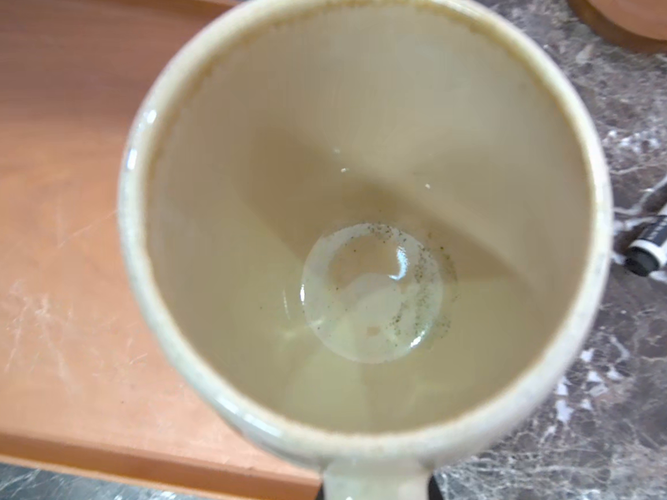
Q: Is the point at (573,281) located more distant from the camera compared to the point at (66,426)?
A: No
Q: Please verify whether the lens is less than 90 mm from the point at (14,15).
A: No
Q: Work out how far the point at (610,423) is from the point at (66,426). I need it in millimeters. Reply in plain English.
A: About 272 mm, straight-line.
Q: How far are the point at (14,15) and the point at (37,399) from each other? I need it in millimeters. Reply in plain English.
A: Close to 185 mm.
